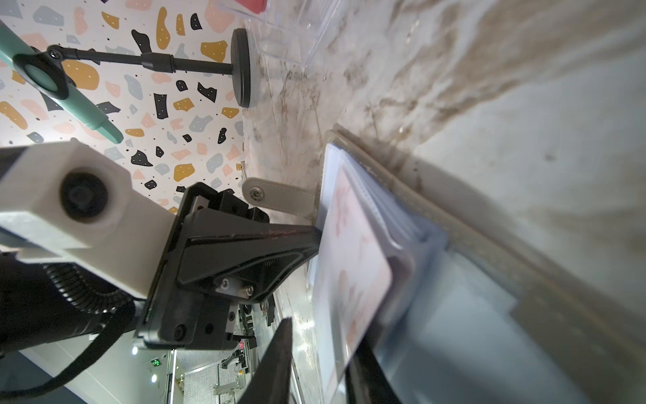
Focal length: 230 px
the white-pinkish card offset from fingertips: right by 1.0 cm; up by 2.0 cm; forward by 0.3 cm
